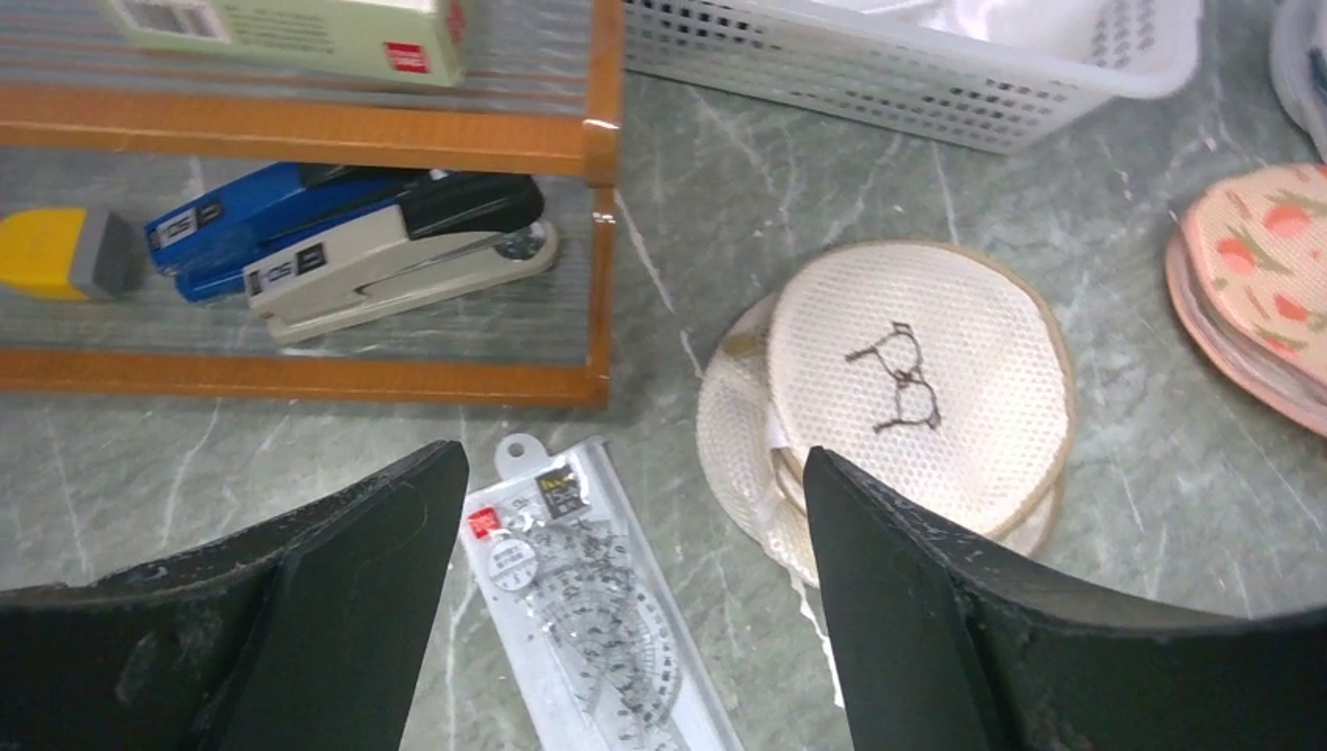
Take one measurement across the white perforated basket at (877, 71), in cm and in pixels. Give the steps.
True span ~ 28.6 cm
Edge pixels: (662, 77), (1193, 77)
Apparent span = 1193 - 662 = 531 px
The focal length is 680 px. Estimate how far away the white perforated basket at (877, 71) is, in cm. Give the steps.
Depth = focal length * true span / apparent span = 680 * 28.6 / 531 = 36.6 cm
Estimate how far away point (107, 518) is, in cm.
32.3
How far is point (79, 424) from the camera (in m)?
0.336
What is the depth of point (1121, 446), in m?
0.379
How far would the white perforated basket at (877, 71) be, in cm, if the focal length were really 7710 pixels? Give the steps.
Depth = focal length * true span / apparent span = 7710 * 28.6 / 531 = 415.3 cm
